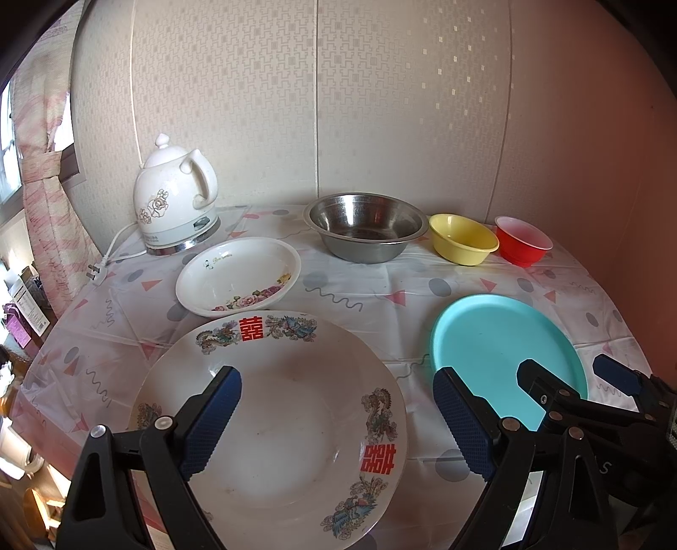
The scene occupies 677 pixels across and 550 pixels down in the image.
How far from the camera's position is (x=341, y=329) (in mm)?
200

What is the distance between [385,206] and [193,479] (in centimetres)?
41.5

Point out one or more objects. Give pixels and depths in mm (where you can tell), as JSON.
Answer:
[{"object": "white electric kettle", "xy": [176, 197], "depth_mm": 316}, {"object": "yellow bowl", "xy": [463, 239]}, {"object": "red bowl", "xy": [524, 241]}, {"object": "steel bowl", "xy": [366, 226], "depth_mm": 403}, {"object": "tied curtain", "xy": [47, 203]}, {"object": "smaller white floral dish", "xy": [239, 275], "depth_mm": 313}]

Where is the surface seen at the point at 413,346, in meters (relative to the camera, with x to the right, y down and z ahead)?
(0.072, 0.048, 0.232)

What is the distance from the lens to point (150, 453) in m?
0.049

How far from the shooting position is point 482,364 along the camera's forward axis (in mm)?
212

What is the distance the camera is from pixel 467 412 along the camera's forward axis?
0.247 ft

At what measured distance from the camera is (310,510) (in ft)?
0.377

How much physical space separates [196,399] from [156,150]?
1.395 ft

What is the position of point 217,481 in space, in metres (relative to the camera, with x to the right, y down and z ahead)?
(-0.081, 0.127, 0.129)

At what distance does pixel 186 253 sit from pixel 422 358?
36.3cm

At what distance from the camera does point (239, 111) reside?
1.187 ft

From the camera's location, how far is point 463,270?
13.04 inches

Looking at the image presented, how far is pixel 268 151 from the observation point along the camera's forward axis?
421 millimetres

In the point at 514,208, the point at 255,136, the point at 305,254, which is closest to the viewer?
the point at 305,254

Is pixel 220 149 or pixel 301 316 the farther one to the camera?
pixel 220 149

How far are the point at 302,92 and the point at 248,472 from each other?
51.9 cm

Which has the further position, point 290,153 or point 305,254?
point 290,153
